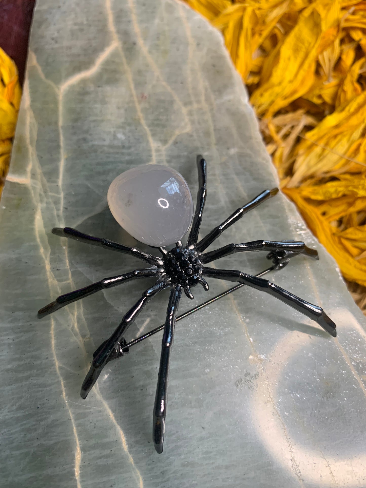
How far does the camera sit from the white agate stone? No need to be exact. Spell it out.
Ten centimetres.
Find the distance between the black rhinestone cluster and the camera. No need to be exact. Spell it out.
Eleven centimetres.
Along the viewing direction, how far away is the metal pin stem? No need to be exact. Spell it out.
Eleven centimetres.
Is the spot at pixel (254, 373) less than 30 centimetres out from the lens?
Yes.
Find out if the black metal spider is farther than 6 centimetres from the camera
Yes.
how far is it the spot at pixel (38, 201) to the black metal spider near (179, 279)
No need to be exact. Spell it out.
Four centimetres.
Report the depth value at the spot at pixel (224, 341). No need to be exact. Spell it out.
Eleven centimetres.
